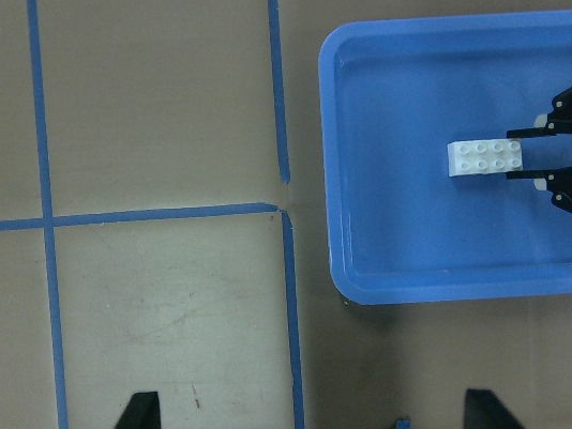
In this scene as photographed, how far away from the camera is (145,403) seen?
13.4 centimetres

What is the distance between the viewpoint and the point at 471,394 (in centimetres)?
14.2

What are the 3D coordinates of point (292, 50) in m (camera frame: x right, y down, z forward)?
(0.007, -0.165, 0.499)

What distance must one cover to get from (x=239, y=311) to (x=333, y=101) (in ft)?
0.752

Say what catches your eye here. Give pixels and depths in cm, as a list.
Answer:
- tray (445,286): 47.3 cm

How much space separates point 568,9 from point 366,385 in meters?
0.429

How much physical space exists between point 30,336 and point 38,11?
0.333m

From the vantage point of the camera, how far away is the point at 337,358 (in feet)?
1.658

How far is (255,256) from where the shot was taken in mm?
504

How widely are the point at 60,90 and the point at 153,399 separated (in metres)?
0.447

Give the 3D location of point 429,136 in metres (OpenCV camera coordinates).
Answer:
(0.142, -0.078, 0.497)

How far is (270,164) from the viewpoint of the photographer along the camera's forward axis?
0.502 metres

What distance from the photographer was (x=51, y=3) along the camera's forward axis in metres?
0.499

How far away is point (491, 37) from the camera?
48.4 cm

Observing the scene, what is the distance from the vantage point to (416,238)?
0.499 meters
